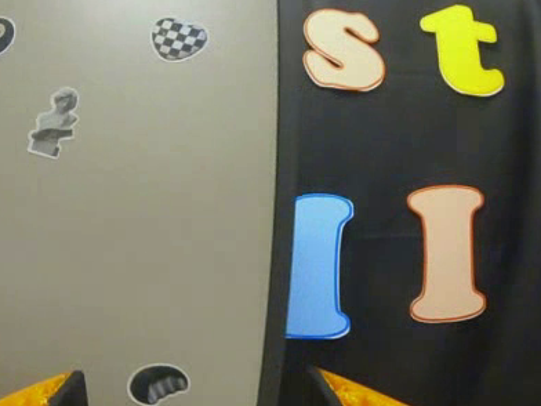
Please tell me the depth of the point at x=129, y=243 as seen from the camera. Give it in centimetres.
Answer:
About 31.7 centimetres.
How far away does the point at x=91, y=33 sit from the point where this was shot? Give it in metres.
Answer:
Estimated at 0.329 metres.
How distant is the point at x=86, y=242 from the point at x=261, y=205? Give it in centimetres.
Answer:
It comes to 13.8 centimetres.
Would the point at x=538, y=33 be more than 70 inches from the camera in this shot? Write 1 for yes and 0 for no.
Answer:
0
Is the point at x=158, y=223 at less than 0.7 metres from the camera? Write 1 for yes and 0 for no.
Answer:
1
